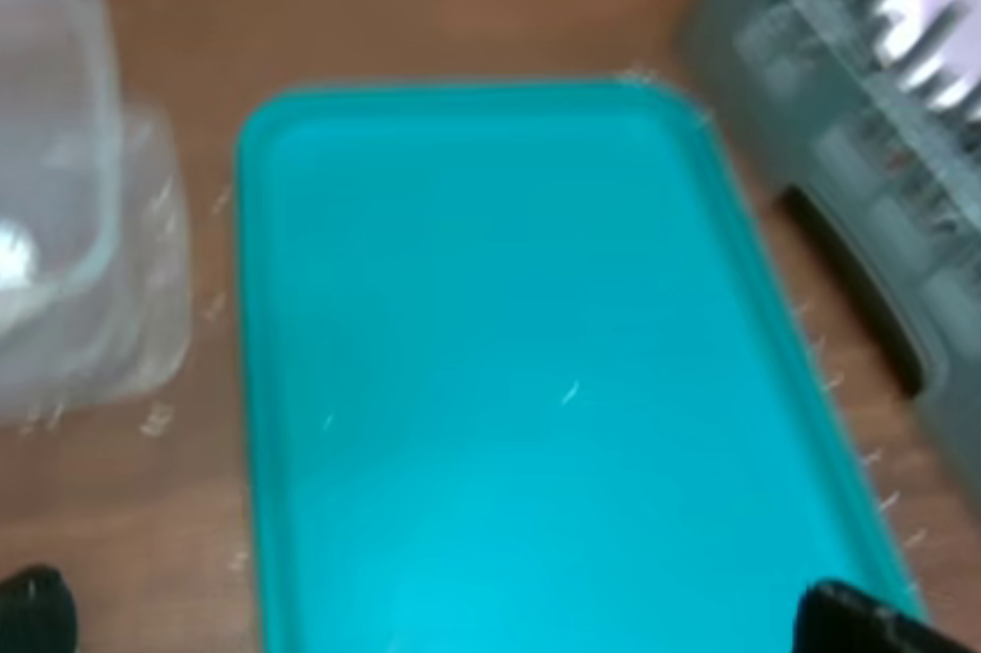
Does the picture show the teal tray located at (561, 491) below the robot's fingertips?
No.
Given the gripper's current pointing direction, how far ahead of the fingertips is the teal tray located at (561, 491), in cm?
The teal tray located at (561, 491) is 23.8 centimetres ahead.
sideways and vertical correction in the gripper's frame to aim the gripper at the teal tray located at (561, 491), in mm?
To center the teal tray located at (561, 491) on the tool axis, the gripper moves 63 millimetres to the right and 162 millimetres down.
